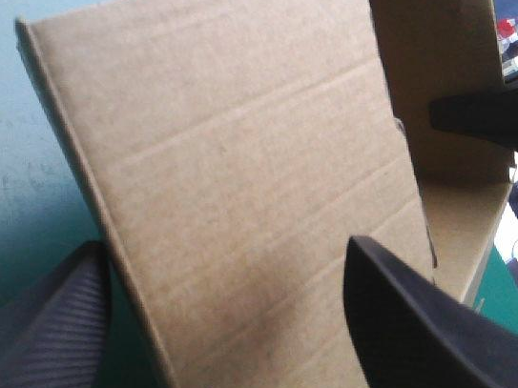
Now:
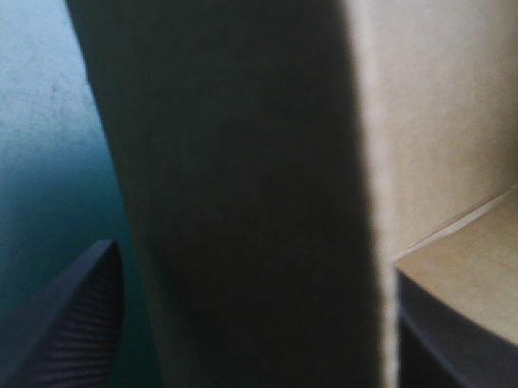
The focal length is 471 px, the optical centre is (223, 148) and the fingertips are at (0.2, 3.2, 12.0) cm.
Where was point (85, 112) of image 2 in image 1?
[36, 195]
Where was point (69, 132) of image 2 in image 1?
[26, 217]
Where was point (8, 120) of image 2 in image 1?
out of view
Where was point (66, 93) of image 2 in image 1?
[16, 182]
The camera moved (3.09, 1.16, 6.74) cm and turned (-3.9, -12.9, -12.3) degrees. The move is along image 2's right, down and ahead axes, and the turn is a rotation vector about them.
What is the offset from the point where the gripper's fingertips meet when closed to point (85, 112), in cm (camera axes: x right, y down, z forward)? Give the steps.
Same point in image 1: (36, 195)
Lens distortion: small
With the camera's turn undone = (36, 195) rotated by (3.9, 12.9, 12.3) degrees = (148, 134)
Parallax in x = 148 - 85 = 63 px
Pixels from centre = 148 - 223 = -75 px
Depth = (focal length * move right - pixels from centre * move ahead) / parallax = (471 * 3.09 - (-75) * 6.74) / 63 = (1455.39 - (-505.5)) / 63 = 1960.89 / 63 = 31.1 cm
Right of the camera = (x - centre x) * depth / focal length = (85 - 223) * 31.1 / 471 = -9.1 cm
Down from the camera = (y - centre y) * depth / focal length = (112 - 148) * 31.1 / 471 = -2.4 cm
Offset = (right, down, depth) - fingertips = (-9.1, -2.4, 31.1) - (0.2, 3.2, 12.0) = (-9.3, -5.6, 19.1) cm
If I closed now, would that point be between the fingertips? no
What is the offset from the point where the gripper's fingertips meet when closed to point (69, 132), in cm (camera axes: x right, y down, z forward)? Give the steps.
Same point in image 1: (26, 217)
Lens distortion: small
With the camera's turn undone = (26, 217) rotated by (3.9, 12.9, 12.3) degrees = (136, 152)
Parallax in x = 136 - 69 = 67 px
Pixels from centre = 136 - 223 = -87 px
Depth = (focal length * move right - pixels from centre * move ahead) / parallax = (471 * 3.09 - (-87) * 6.74) / 67 = (1455.39 - (-586.38)) / 67 = 2041.77 / 67 = 30.5 cm
Right of the camera = (x - centre x) * depth / focal length = (69 - 223) * 30.5 / 471 = -10.0 cm
Down from the camera = (y - centre y) * depth / focal length = (132 - 148) * 30.5 / 471 = -1.0 cm
Offset = (right, down, depth) - fingertips = (-10.0, -1.0, 30.5) - (0.2, 3.2, 12.0) = (-10.2, -4.2, 18.5) cm
If I closed now, would that point be between the fingertips? no
